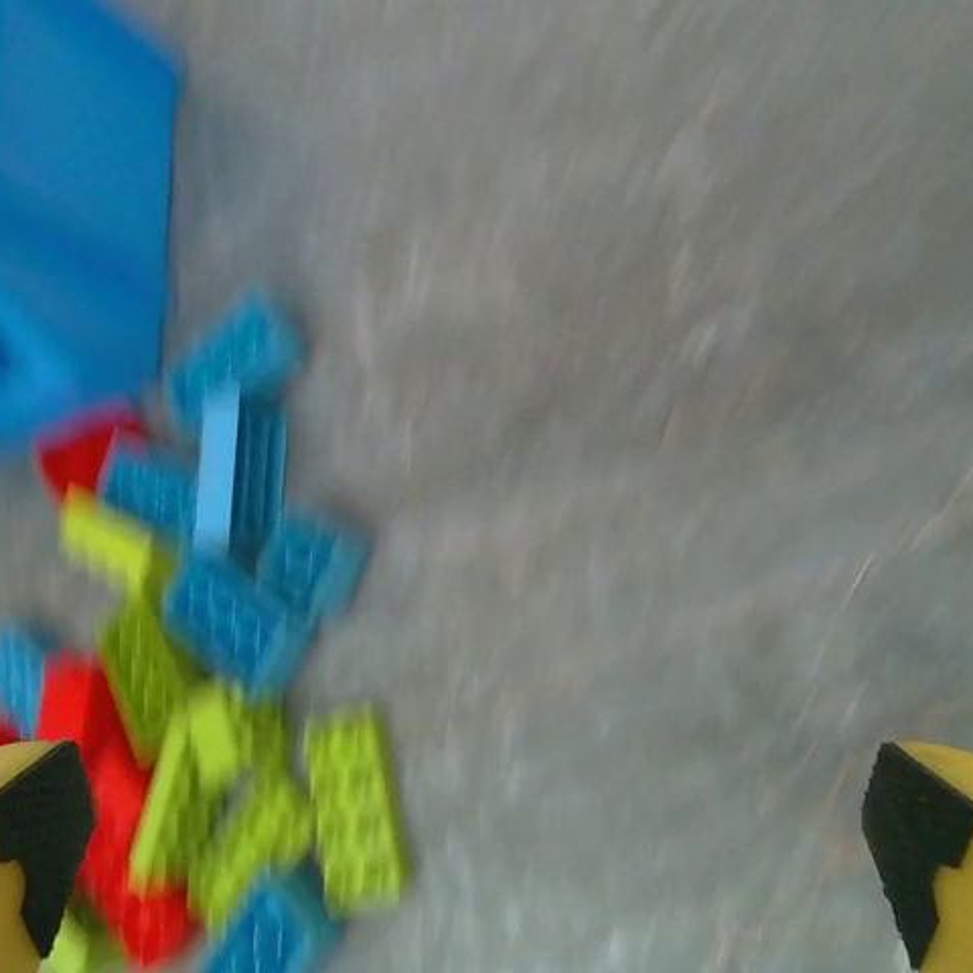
Measured directly from the gripper's fingertips, is the light blue studded plastic brick at [254, 353] more than 500 millimeters away? Format: JSON
Answer:
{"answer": false}
Is the lime brick at [349, 759] right of the claw? Format: JSON
Answer:
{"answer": false}
On the screen, to get to the light blue studded plastic brick at [254, 353], which vertical direction does the lime brick at [349, 759] need to take? Format: JSON
Answer:
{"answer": "up"}
